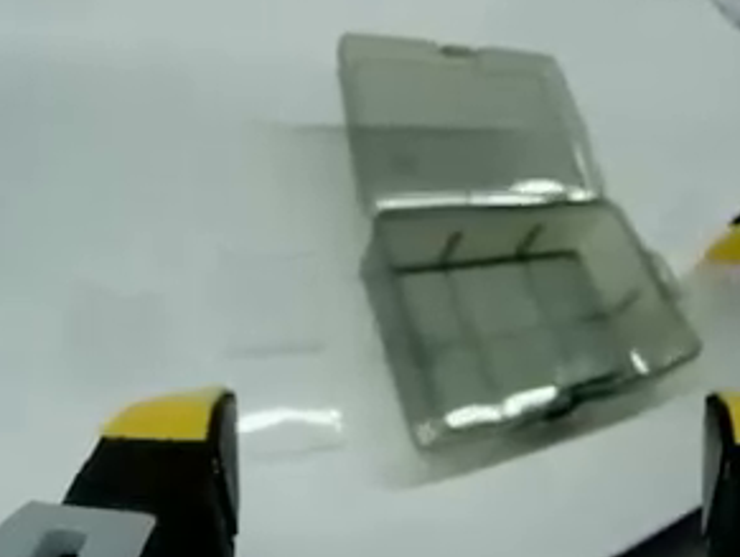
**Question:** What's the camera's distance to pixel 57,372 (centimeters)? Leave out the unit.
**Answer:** 22.9

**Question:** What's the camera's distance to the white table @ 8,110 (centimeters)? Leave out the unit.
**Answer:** 29.9

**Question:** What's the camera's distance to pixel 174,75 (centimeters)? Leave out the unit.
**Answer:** 35.6

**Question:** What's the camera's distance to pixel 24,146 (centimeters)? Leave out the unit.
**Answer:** 29.0

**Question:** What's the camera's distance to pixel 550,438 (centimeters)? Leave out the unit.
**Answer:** 26.9

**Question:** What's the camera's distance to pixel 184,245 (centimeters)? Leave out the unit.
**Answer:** 28.6

